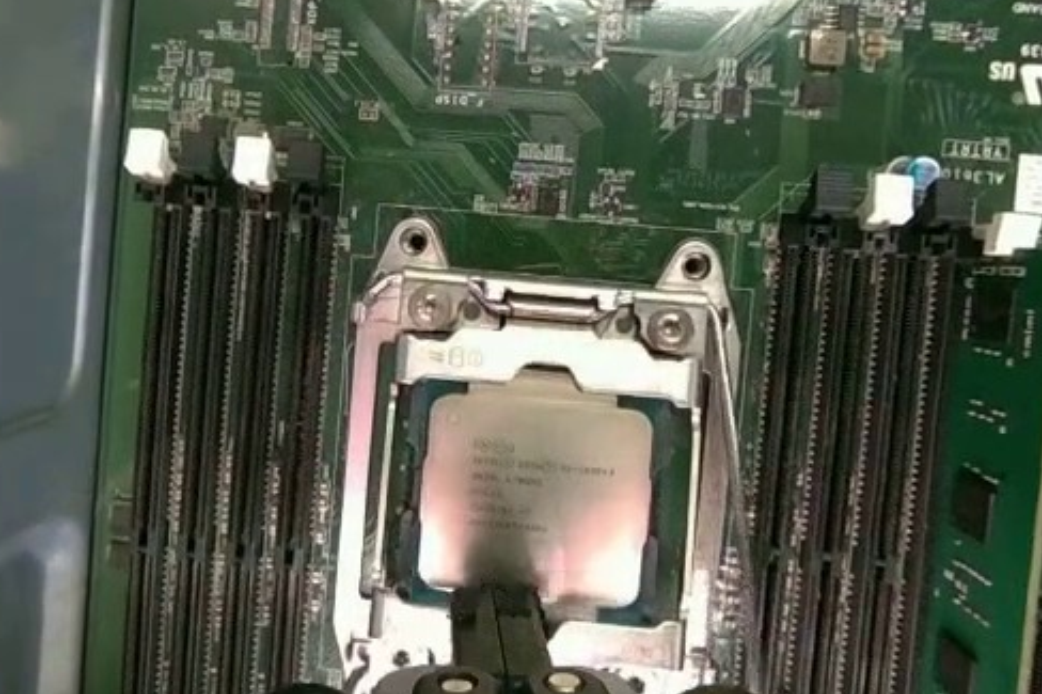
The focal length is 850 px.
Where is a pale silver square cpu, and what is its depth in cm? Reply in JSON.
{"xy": [539, 466], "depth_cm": 16.2}
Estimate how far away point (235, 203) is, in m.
0.168
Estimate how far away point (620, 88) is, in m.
0.168
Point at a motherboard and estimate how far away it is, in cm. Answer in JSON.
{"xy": [624, 229], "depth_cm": 16.8}
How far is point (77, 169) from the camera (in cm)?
16.3
